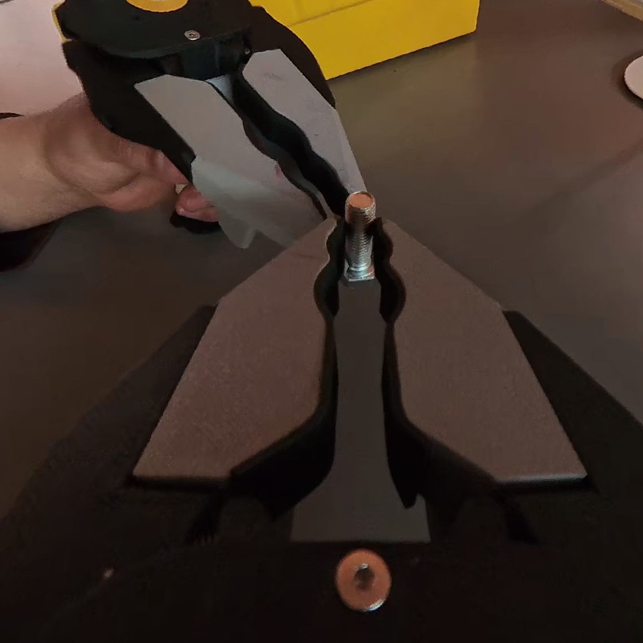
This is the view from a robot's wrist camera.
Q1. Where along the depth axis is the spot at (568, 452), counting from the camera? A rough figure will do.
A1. 7 centimetres

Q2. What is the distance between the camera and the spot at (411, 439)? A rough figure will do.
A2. 7 centimetres

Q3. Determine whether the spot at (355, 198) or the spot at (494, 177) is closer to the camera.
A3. The spot at (355, 198)

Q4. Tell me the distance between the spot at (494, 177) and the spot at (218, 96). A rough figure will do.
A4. 17 centimetres

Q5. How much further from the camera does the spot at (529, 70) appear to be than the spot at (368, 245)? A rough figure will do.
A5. 15 centimetres

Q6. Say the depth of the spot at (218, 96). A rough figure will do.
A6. 17 centimetres

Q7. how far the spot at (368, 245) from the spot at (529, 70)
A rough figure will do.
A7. 25 centimetres

